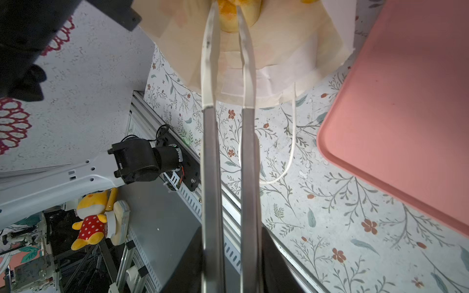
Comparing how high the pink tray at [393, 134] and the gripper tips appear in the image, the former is higher.
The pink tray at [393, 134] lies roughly 234 mm from the fingertips.
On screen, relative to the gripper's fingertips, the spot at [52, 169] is higher.
